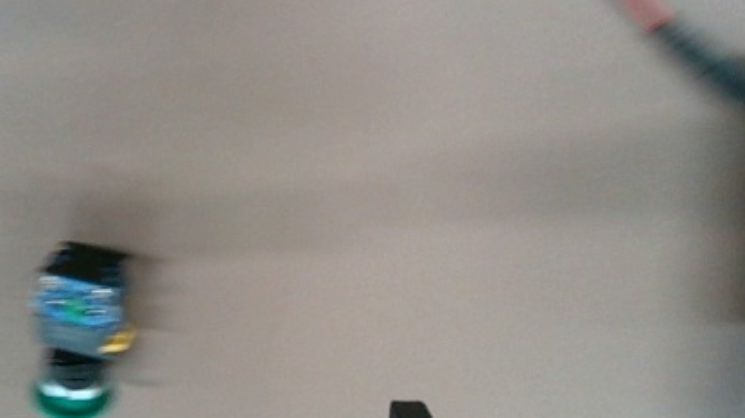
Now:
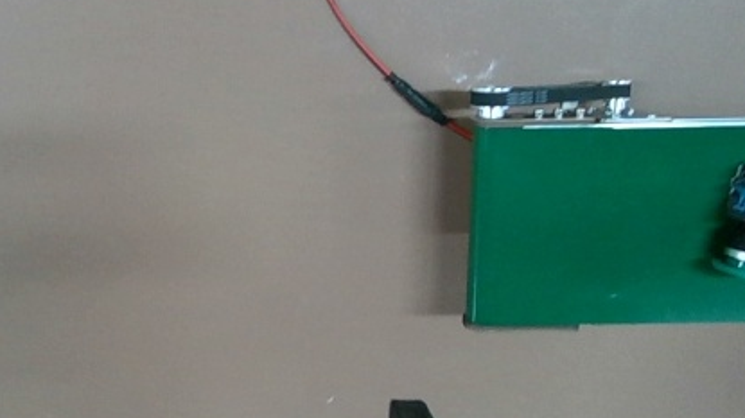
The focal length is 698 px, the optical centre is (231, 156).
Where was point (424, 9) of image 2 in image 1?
out of view
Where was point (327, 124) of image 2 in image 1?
[516, 131]
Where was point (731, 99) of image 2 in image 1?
out of view
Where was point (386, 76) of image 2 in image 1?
[656, 26]
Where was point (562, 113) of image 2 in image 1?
out of view
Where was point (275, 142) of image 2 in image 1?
[408, 168]
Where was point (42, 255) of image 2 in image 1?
[11, 357]
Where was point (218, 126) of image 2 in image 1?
[293, 143]
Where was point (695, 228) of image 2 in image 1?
out of view
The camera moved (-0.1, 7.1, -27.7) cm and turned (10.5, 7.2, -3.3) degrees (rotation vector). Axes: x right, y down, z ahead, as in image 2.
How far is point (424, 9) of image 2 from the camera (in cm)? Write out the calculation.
Match in image 1: out of view, so can't triangulate
Depth ≈ 53.3 cm
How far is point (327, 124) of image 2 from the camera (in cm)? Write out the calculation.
Match in image 1: (516, 131)
Lens distortion: small
Without the rotation = (516, 131) rotated by (-10.5, -7.2, 3.3) degrees = (418, 272)
Disparity in y = 272 - 124 = 148 px
Pixels from centre = 272 - 156 = 116 px
Depth = (focal length × move down - pixels from centre × move ahead) / disparity = (698 × 7.1 - 116 × (-27.7)) / 148 = (4955.8 - (-3213.2)) / 148 = 8169 / 148 = 55.2 cm
